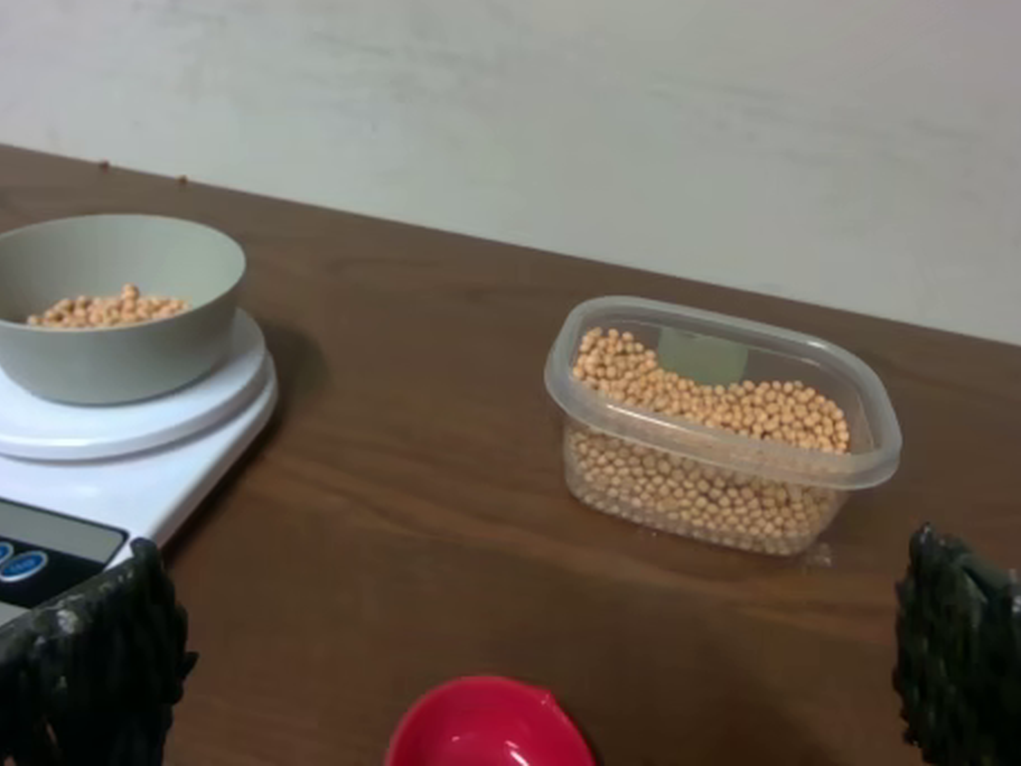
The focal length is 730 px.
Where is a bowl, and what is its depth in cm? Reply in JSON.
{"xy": [68, 258], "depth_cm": 35.8}
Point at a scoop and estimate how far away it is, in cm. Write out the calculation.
Position in the image: (484, 722)
Opposite edges: (401, 721), (572, 721)
Size in the image = 572 - 401 = 171 px
True size: about 5.3 cm
Distance from the camera = focal length * true size / size in the image = 730 * 5.3 / 171 = 22.6 cm
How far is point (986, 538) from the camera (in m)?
0.363
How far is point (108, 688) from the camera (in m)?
0.081
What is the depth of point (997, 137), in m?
0.534
